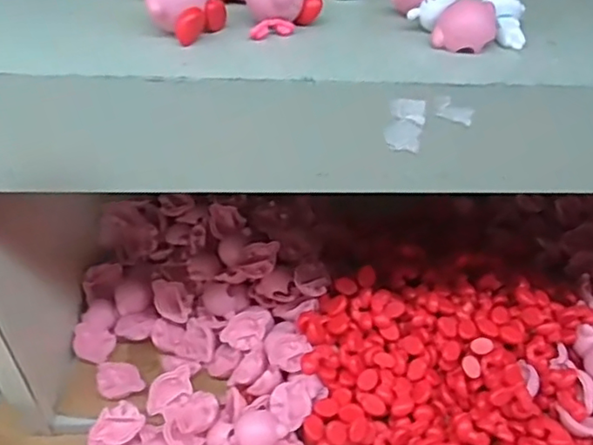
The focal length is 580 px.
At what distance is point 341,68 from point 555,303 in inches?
11.15

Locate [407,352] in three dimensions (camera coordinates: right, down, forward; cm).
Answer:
(8.0, 9.3, 41.0)

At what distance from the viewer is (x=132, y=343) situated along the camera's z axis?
0.47 metres

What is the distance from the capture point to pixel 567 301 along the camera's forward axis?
449 millimetres

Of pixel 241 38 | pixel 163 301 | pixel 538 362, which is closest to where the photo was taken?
pixel 241 38

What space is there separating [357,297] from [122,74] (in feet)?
0.78

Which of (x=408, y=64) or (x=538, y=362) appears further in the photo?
(x=538, y=362)

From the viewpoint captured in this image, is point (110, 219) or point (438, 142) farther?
point (110, 219)

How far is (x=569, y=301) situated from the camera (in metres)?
0.45

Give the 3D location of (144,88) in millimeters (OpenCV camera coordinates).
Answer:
(-64, -57, 258)

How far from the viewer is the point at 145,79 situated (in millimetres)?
257

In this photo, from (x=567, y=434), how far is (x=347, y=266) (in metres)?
0.22

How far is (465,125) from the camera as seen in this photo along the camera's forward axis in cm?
26.8

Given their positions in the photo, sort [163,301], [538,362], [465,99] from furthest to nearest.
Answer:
1. [163,301]
2. [538,362]
3. [465,99]

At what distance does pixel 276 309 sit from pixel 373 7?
0.792 feet

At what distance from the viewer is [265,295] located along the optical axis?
1.515ft

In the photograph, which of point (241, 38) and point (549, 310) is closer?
point (241, 38)

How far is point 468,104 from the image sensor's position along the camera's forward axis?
0.26 metres

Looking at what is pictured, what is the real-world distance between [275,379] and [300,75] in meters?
0.23

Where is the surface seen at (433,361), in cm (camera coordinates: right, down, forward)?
(9.9, 10.0, 40.8)

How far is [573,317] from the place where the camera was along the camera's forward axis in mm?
419

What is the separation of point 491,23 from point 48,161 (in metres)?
0.22

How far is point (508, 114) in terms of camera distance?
0.27m
